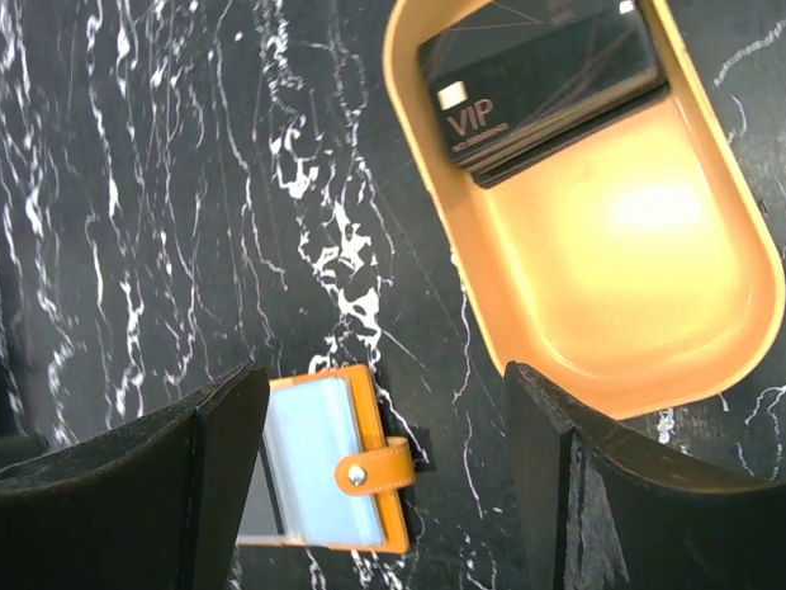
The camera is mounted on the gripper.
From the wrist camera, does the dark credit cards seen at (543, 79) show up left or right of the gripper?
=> right
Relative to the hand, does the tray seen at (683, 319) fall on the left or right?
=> right
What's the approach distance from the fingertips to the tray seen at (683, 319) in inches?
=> 2.0 in
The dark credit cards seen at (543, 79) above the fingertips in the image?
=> yes
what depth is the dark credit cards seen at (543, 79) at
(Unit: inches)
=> 8.3 in
